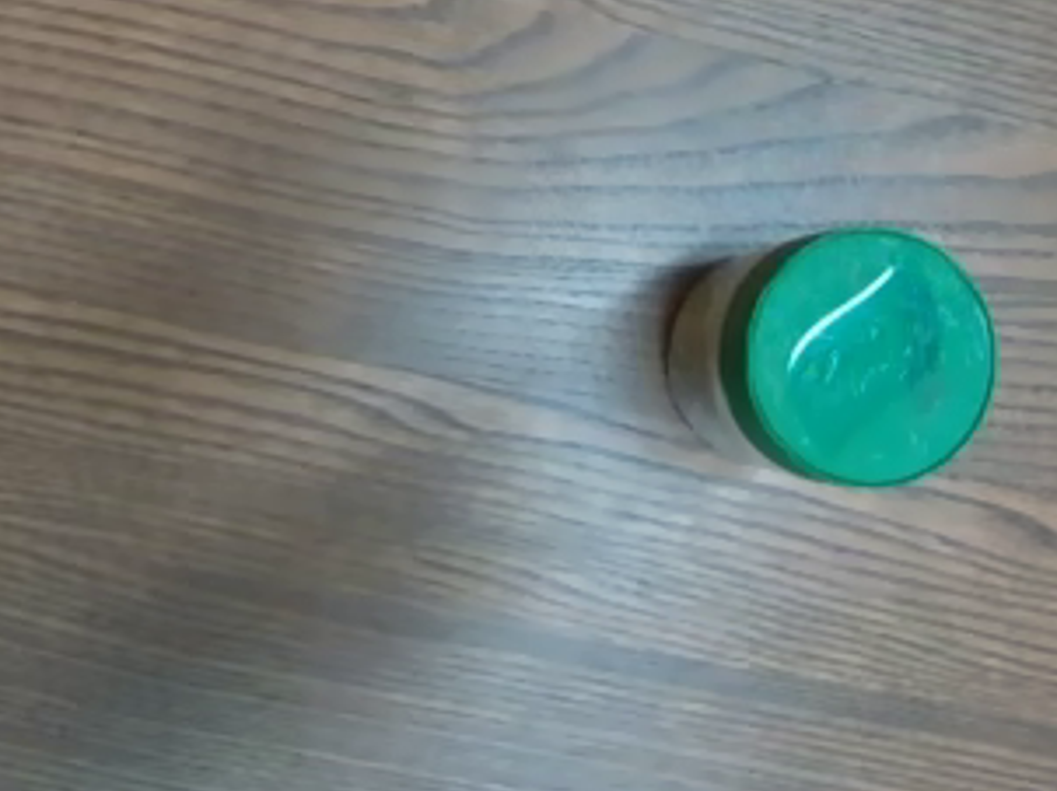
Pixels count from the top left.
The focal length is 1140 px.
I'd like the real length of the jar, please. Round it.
9 cm
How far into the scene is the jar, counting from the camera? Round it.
28 cm
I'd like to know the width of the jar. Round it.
6 cm
